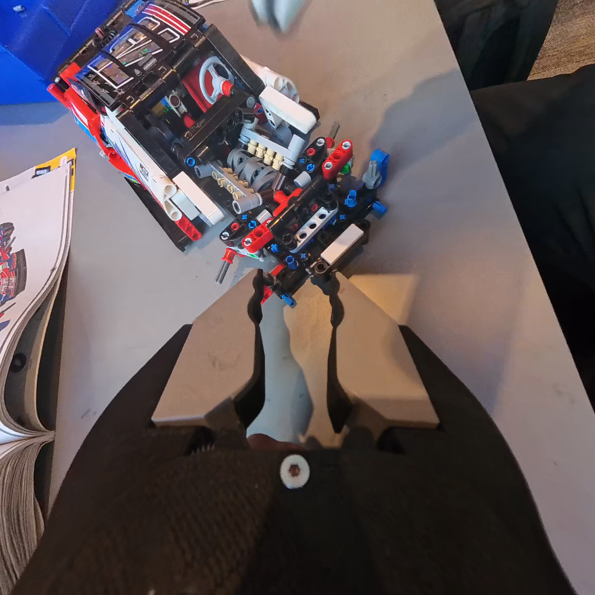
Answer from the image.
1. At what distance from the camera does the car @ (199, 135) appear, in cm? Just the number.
14.0
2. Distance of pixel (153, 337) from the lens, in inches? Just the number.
6.9
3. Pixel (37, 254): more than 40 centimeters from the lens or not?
no
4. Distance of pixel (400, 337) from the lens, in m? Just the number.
0.088
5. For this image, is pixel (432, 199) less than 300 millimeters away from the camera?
yes
